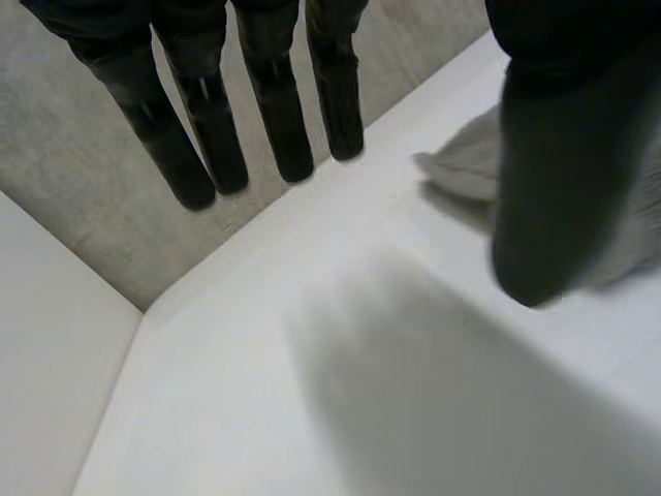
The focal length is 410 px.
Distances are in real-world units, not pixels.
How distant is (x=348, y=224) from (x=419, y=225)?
94 millimetres

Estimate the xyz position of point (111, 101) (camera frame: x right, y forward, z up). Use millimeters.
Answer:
(-298, 544, 202)

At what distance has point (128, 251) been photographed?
2.005ft

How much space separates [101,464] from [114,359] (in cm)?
18.2

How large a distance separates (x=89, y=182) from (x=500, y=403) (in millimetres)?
601

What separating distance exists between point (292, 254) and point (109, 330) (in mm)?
296

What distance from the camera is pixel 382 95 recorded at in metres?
0.63

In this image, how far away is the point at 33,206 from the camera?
56.1cm

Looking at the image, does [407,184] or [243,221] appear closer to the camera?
[407,184]

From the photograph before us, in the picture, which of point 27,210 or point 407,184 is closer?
point 407,184

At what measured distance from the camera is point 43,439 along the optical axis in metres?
0.34

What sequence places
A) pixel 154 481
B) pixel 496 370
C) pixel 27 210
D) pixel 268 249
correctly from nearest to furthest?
pixel 496 370, pixel 154 481, pixel 268 249, pixel 27 210

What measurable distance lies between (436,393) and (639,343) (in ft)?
0.25

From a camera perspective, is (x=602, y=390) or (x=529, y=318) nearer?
(x=602, y=390)

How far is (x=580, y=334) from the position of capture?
0.15 m

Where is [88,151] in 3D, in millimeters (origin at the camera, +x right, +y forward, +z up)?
(-336, 556, 138)

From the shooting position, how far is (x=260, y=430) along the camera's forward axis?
227 millimetres

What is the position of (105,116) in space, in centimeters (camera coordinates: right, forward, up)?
(-30.7, 54.7, 18.4)

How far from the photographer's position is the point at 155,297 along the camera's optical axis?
63.9cm

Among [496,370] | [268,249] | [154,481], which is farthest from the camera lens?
[268,249]

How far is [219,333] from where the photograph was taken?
36.6cm

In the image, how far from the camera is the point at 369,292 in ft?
0.86

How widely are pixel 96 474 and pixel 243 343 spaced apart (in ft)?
0.52
